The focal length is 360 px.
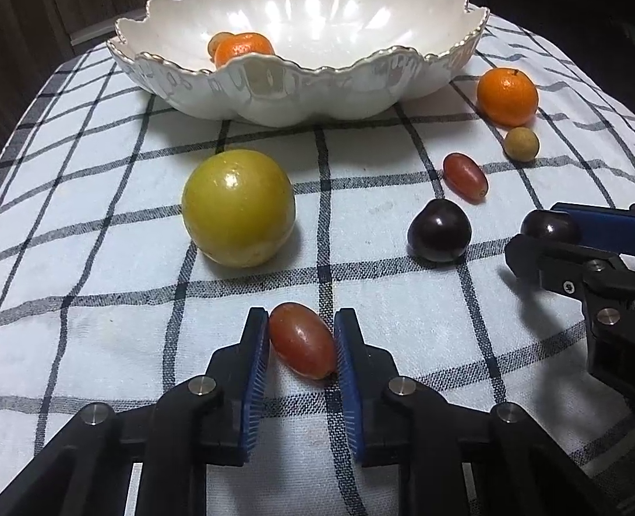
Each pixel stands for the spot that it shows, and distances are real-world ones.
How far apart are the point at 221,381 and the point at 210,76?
0.135 meters

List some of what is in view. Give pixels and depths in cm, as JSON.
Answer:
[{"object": "red grape", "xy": [303, 348], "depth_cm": 11.4}]

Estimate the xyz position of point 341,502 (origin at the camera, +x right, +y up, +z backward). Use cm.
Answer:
(0.9, -8.2, -10.0)

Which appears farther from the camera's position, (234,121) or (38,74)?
(38,74)

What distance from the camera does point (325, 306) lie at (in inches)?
5.67

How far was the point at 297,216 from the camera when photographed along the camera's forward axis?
0.172 m

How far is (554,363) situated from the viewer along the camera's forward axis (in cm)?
12.2

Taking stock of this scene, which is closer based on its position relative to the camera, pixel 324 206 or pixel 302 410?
pixel 302 410

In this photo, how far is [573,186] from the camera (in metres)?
0.177

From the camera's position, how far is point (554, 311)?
13.5 cm

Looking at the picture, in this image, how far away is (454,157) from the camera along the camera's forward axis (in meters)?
0.175

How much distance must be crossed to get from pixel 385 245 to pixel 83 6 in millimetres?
876

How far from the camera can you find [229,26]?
28.9 cm

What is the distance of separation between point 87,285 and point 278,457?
0.396 feet

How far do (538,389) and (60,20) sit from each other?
100.1 centimetres

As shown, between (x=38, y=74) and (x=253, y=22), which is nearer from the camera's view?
(x=253, y=22)

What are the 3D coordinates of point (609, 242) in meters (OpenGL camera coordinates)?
(0.126, 0.003, -0.116)

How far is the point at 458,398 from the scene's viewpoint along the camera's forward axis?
0.389ft
